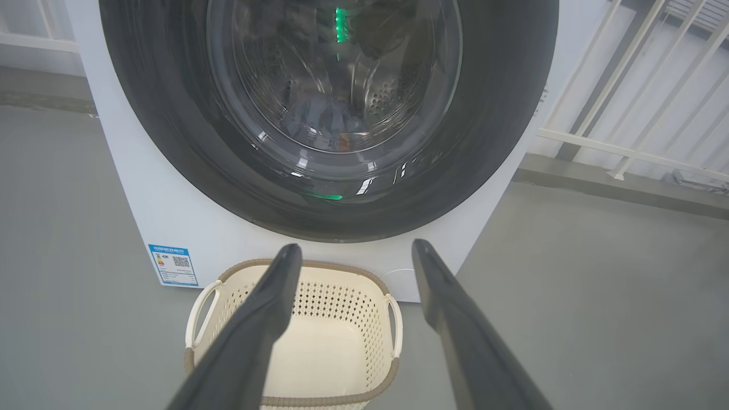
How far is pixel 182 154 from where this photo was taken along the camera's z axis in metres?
0.342

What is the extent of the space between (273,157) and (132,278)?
433 millimetres

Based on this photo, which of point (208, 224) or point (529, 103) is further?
point (208, 224)

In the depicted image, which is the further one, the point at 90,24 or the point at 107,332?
the point at 107,332

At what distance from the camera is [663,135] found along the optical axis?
1.280 metres

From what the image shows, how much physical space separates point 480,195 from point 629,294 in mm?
755

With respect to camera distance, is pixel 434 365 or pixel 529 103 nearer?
pixel 529 103

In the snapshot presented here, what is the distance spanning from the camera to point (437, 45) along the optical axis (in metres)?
0.329

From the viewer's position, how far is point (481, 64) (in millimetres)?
311

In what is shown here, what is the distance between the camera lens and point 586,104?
1309 mm

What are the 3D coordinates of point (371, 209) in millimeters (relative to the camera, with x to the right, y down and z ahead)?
(12, 16, 405)

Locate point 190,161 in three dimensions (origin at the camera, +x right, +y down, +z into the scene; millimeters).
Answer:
(-219, -48, 348)

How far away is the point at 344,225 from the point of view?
417 millimetres

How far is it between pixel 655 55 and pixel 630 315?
1.117m

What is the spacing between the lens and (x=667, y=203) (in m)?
1.307

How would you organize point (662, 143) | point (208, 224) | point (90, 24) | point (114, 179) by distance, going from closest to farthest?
point (90, 24)
point (208, 224)
point (114, 179)
point (662, 143)

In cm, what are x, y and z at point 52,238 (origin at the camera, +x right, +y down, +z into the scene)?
(-68.3, 8.7, 57.6)

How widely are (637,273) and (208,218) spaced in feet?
4.119

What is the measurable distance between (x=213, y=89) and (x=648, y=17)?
5.330ft

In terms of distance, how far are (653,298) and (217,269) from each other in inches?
46.96

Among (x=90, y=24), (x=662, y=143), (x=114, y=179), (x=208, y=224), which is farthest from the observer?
(x=662, y=143)

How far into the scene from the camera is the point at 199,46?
0.307 meters

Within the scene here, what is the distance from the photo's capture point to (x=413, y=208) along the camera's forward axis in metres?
0.402
